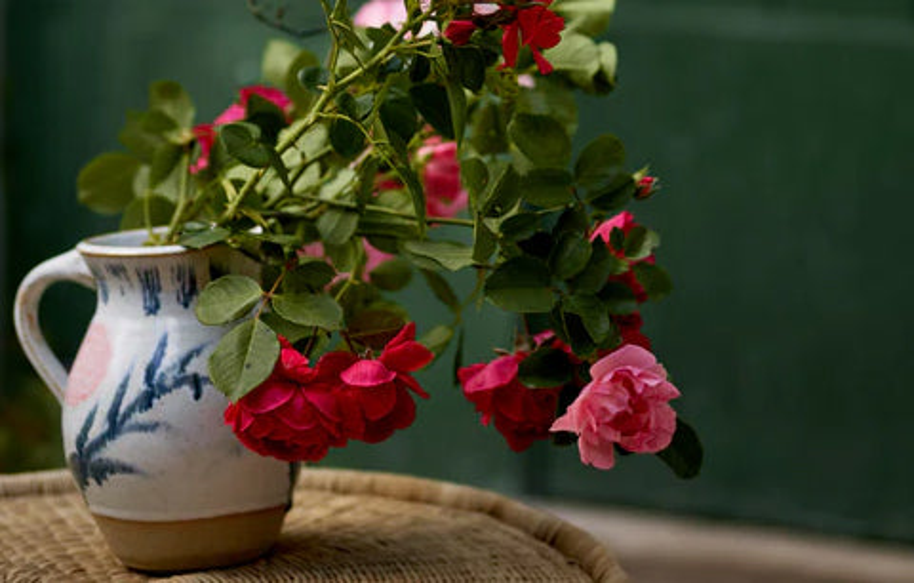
Query: How wide must the gripper open to fit around the pink rose located at [621, 408] in inches?
Result: 2.6
Query: How wide must the gripper open to fit around the jug handle in inches?
Result: 2.0
Query: How much length does the ceramic jug have in inches?
Result: 7.8
